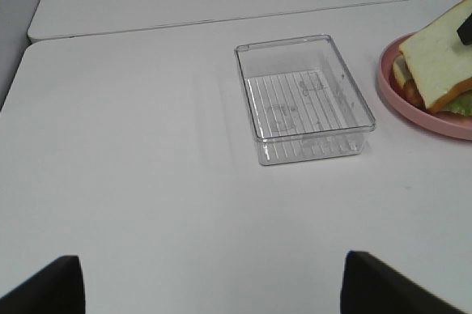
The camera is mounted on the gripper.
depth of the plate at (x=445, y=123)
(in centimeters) 46.5 cm.
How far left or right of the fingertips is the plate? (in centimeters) Right: 27.5 cm.
